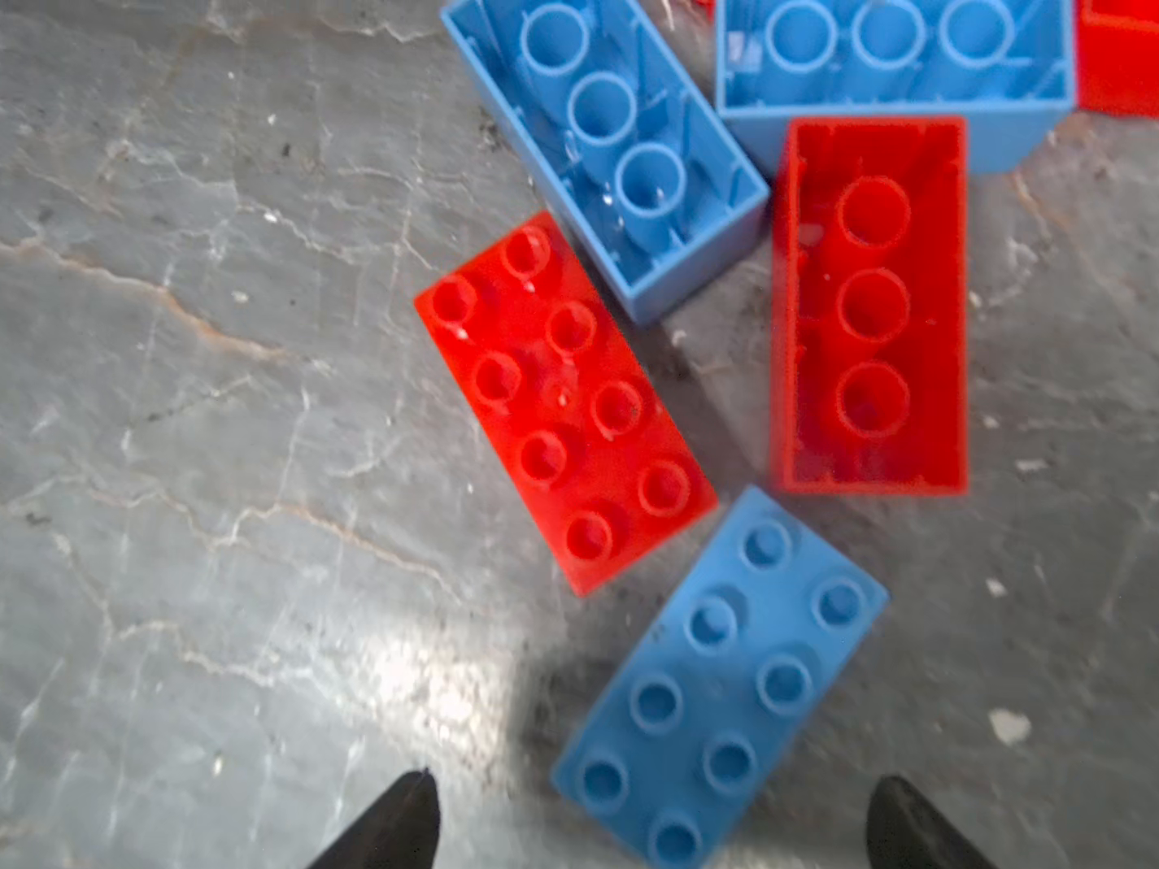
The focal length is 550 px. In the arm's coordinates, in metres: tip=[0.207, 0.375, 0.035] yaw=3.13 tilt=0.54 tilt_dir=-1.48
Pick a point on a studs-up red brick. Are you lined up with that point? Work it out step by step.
Studs-up red brick: pixel (563, 406)
Spot straight below the gripper: (651, 790)
Offset right in the image ≈ -0.017 m
Offset up in the image ≈ 0.065 m
Image right, in the arm's axes = (cos(yaw), sin(yaw)) = (cos(3.13), sin(3.13)) = (-1.000, 0.012)
Image up, in the arm's axes = (-sin(yaw), cos(yaw)) = (-0.012, -1.000)
Move = offset right * image right + offset up * image up = -0.017 * (-1.000, 0.012) + 0.065 * (-0.012, -1.000) = (0.016, -0.065) m
New position = tip + move = (0.207, 0.375) + (0.016, -0.065) = (0.223, 0.310) m
Length of the move = sqrt(0.016^2 + (-0.065)^2) = 0.067 m
Lined up (within 0.02 m)? 0.067 >= 0.02, so no
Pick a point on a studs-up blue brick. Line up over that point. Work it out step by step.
Studs-up blue brick: pixel (716, 684)
Spot straight below the gripper: (651, 790)
Offset right in the image ≈ 0.012 m
Offset up in the image ≈ 0.017 m
Image right, in the arm's axes = (cos(yaw), sin(yaw)) = (cos(3.13), sin(3.13)) = (-1.000, 0.012)
Image up, in the arm's axes = (-sin(yaw), cos(yaw)) = (-0.012, -1.000)
Move = offset right * image right + offset up * image up = 0.012 * (-1.000, 0.012) + 0.017 * (-0.012, -1.000) = (-0.012, -0.017) m
New position = tip + move = (0.207, 0.375) + (-0.012, -0.017) = (0.195, 0.358) m
Length of the move = sqrt((-0.012)^2 + (-0.017)^2) = 0.021 m
Lined up before moving (within 0.02 m)? 0.021 >= 0.02, so no
